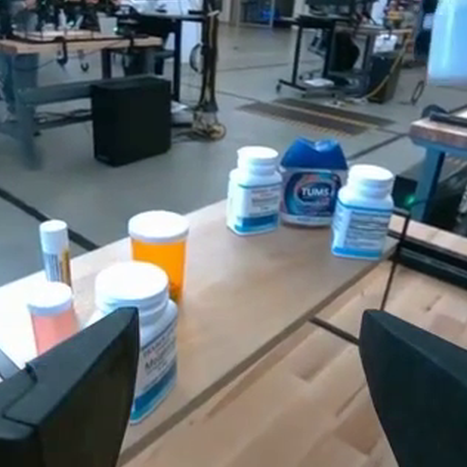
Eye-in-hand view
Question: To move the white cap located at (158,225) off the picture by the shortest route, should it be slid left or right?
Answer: left

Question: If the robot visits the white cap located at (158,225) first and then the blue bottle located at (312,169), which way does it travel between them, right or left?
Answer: right

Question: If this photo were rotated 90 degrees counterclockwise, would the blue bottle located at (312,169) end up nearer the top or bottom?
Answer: top

